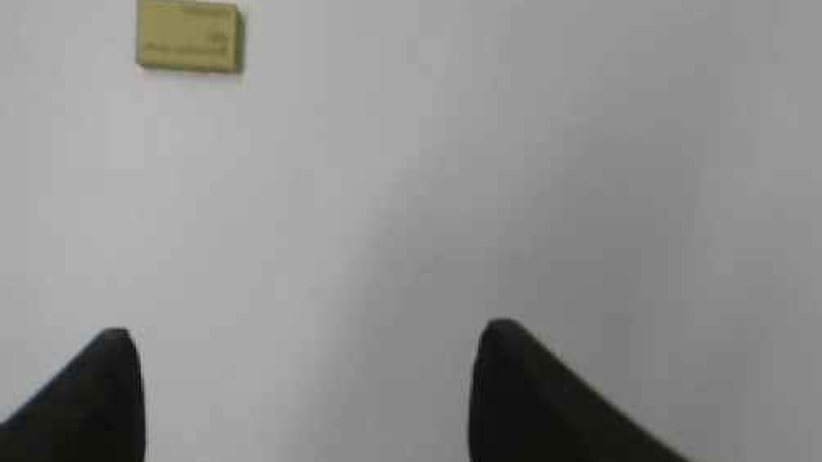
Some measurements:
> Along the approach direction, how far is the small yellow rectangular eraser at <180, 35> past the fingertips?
15.5 cm
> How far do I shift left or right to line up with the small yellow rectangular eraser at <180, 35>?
left 3.8 cm
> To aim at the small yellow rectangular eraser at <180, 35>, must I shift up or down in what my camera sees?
up
